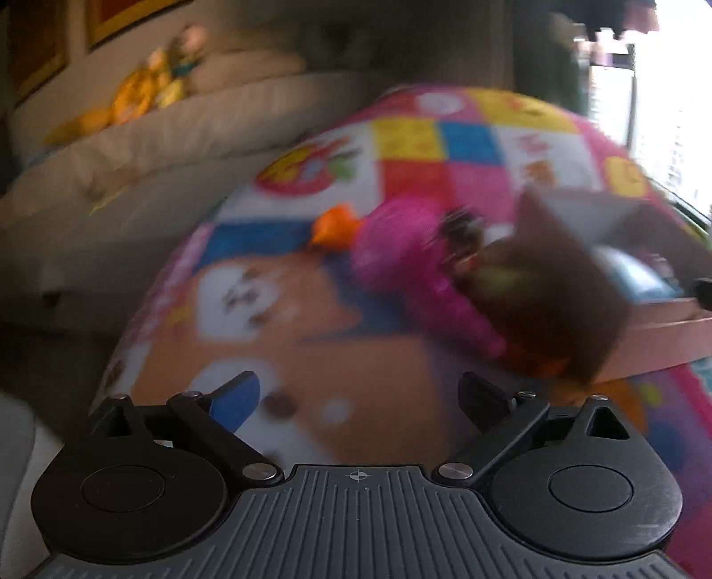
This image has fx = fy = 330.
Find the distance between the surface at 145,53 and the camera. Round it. Approximately 102 centimeters
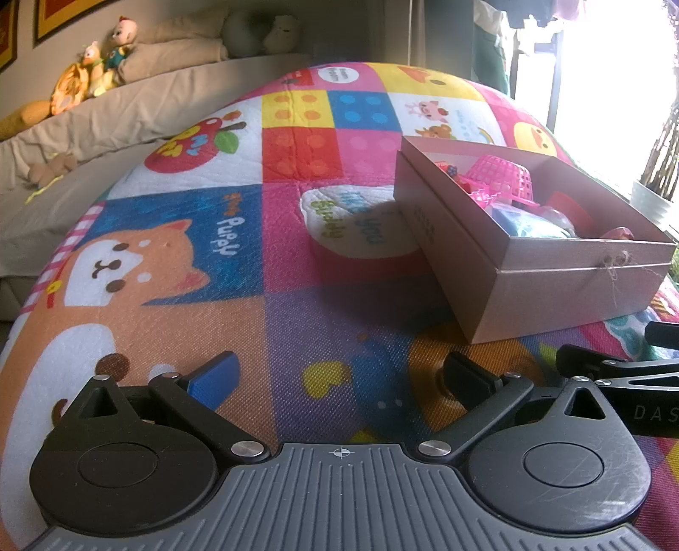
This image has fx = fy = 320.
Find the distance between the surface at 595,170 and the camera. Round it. Approximately 176 centimeters
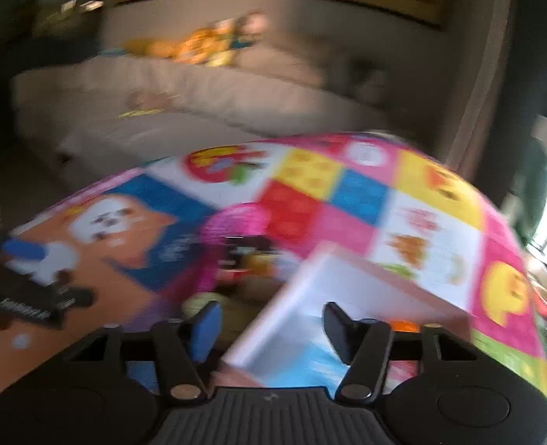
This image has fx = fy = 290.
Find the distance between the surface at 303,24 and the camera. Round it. Approximately 123 centimeters
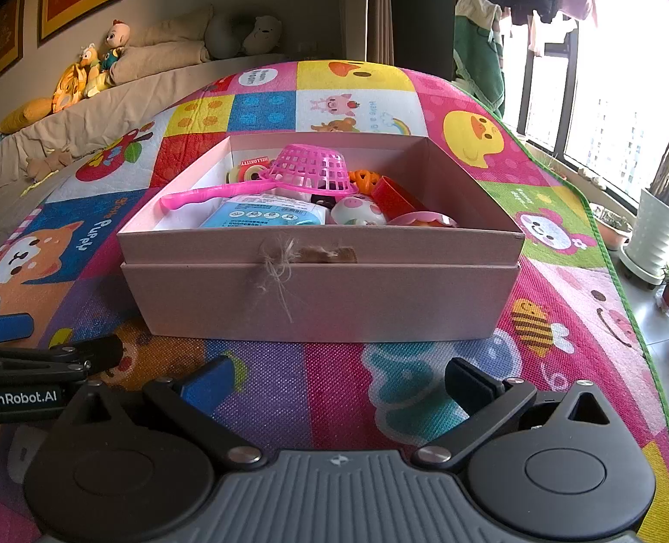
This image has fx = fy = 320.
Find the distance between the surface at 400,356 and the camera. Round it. Approximately 16 centimeters
